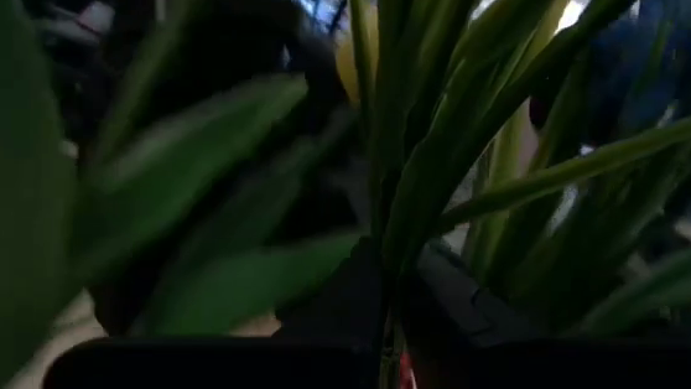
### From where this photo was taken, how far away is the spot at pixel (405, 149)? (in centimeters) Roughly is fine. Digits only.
9

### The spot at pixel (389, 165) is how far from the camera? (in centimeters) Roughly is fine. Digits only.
9

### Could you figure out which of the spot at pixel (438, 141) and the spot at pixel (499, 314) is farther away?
spot at pixel (438, 141)

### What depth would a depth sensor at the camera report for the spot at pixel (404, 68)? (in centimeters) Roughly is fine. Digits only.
9

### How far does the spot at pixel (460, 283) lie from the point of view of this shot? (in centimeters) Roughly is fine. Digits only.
8

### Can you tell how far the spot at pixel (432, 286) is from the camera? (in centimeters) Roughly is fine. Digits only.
8

